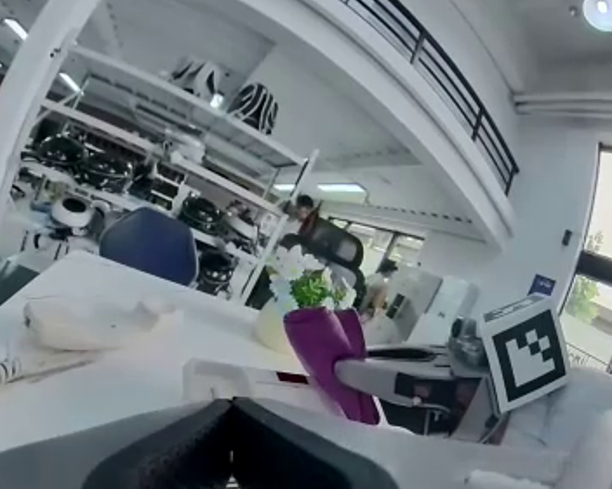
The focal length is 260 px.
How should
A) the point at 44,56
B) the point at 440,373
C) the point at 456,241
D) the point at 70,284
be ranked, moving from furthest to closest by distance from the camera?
the point at 456,241
the point at 44,56
the point at 70,284
the point at 440,373

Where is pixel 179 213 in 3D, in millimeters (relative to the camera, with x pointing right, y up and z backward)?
(-929, 250, -1807)

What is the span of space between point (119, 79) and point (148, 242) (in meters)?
1.560

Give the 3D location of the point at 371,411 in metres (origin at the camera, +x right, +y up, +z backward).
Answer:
(0.072, -0.161, -0.237)

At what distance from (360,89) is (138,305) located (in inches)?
90.54

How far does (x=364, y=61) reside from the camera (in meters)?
1.943

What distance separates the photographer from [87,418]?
0.427ft

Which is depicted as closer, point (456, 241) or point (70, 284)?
point (70, 284)

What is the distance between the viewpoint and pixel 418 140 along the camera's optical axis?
2371mm

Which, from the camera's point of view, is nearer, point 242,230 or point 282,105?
point 242,230

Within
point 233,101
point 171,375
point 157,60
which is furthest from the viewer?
point 157,60

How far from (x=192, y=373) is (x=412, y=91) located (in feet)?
8.711

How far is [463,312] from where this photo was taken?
3503 millimetres

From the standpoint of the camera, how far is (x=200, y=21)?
6.648 feet

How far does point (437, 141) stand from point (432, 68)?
902mm

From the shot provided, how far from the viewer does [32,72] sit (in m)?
0.889

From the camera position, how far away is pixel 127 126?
16.154 feet

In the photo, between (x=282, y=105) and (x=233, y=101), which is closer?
(x=233, y=101)

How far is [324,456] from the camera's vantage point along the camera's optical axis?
0.215 ft

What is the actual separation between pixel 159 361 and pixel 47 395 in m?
0.138

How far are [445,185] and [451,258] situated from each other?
5.478ft

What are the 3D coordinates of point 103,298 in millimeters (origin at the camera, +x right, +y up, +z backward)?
(-292, -78, -303)

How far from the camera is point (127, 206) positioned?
4.918 feet
